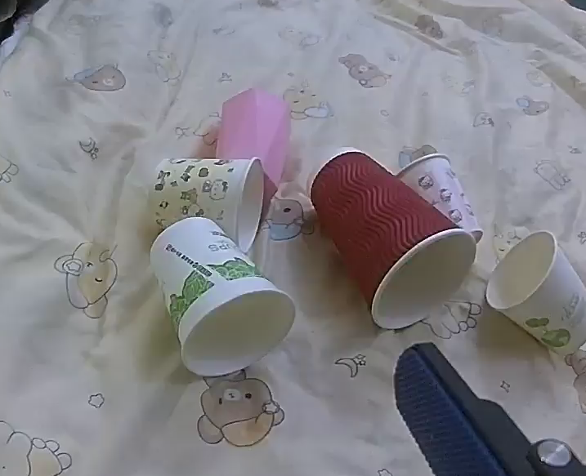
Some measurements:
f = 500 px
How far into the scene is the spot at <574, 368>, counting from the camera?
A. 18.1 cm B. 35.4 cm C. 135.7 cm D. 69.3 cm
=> B
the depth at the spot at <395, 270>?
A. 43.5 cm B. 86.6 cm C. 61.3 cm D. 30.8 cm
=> D
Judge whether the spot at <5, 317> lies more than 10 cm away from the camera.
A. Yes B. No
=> A
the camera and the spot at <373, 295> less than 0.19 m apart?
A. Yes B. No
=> B
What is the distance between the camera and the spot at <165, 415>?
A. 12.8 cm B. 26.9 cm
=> B
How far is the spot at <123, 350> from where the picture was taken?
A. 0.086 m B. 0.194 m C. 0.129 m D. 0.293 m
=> D
